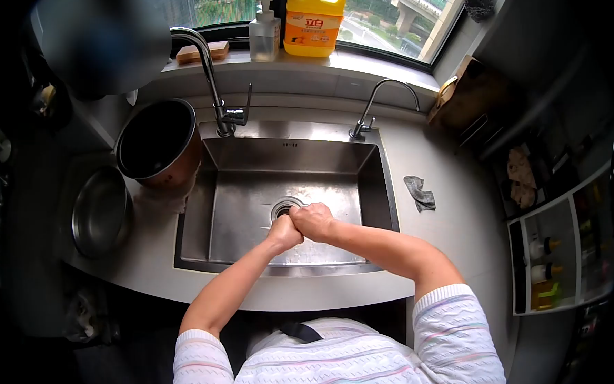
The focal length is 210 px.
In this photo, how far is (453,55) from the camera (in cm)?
45.6

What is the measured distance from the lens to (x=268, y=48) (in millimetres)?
469

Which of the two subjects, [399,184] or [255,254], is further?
[399,184]

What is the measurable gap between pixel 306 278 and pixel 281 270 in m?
0.077

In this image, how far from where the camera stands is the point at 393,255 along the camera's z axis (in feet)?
0.998

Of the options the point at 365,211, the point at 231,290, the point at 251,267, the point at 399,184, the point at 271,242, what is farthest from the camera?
the point at 365,211

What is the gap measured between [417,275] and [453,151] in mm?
645

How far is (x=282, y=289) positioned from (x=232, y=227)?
11.44 inches

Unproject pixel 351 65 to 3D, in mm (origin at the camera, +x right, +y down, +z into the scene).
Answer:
(136, -380, 549)

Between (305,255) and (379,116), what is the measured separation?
0.524 meters

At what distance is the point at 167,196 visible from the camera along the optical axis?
0.475 m

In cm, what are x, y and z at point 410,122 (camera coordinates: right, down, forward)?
(36.6, -24.5, 66.1)

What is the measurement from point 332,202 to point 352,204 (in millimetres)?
73

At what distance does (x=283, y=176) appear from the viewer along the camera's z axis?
766 millimetres

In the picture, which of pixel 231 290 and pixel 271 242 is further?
pixel 271 242

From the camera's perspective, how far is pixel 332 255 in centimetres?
67.0

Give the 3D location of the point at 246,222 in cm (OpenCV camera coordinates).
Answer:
(-19.5, 9.8, 66.8)

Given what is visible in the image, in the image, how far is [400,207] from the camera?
1.850ft

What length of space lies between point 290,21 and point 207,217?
63.3 cm

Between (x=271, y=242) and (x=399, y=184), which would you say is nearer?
(x=271, y=242)

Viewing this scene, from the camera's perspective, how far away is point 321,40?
18.30 inches

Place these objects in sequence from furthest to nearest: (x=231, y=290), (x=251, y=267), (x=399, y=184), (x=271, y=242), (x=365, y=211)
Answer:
(x=365, y=211), (x=399, y=184), (x=271, y=242), (x=251, y=267), (x=231, y=290)

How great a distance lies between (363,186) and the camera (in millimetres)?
715
